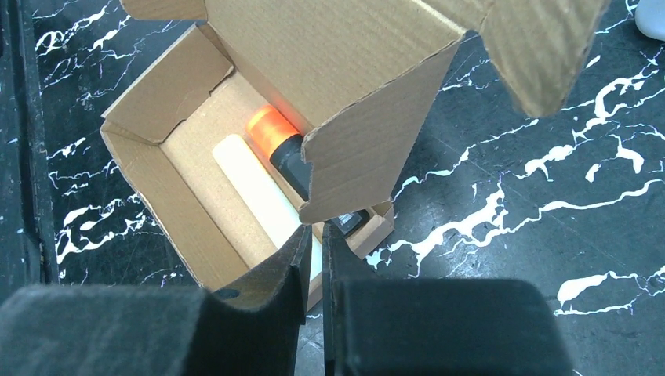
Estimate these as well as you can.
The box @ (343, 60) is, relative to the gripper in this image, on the right.
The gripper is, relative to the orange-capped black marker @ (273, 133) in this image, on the right.
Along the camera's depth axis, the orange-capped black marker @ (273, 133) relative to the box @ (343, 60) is farther.
